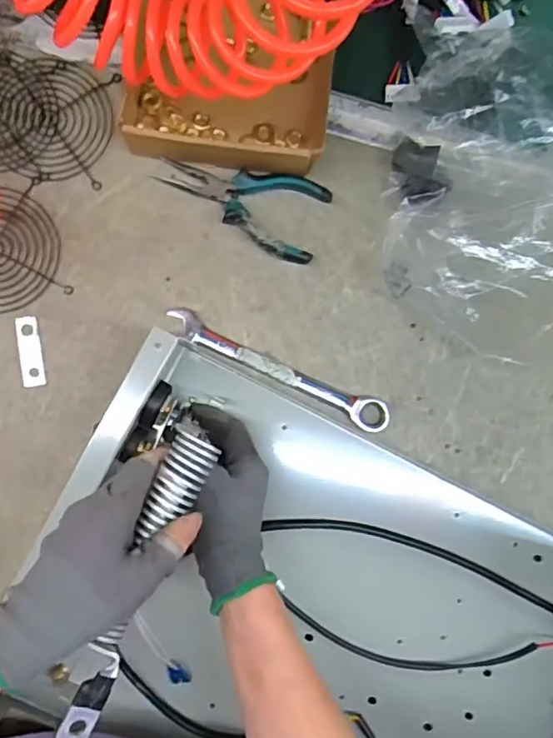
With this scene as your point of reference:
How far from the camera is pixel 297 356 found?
1.788 ft

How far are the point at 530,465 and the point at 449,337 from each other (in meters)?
0.14

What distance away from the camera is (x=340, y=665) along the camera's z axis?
50.7 cm

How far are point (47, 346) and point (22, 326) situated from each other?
0.03 meters

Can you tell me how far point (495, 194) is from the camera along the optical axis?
0.56m

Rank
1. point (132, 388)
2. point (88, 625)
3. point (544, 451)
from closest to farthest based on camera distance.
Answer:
point (88, 625)
point (132, 388)
point (544, 451)

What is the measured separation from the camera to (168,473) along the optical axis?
0.39 meters

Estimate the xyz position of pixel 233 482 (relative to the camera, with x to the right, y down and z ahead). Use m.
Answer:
(-0.033, 0.086, 0.445)

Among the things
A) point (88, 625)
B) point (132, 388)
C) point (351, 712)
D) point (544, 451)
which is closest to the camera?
point (88, 625)

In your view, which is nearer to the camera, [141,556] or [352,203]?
[141,556]

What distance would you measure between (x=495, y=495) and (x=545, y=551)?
64 mm

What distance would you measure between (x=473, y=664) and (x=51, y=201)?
0.56 m

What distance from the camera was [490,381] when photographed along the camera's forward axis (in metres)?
0.56

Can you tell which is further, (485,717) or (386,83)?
(386,83)

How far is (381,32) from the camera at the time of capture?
22.35 inches

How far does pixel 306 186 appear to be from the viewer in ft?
1.76

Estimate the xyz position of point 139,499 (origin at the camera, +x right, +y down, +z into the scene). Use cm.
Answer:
(-8.7, 8.2, 37.1)

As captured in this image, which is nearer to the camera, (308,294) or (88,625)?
(88,625)

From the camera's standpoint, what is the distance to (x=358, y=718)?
0.50 metres

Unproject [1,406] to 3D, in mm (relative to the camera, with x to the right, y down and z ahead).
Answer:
(-241, 33, 515)

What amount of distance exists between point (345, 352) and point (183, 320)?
15.3 centimetres

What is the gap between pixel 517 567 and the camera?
1.766ft

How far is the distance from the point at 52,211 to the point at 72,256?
0.148ft
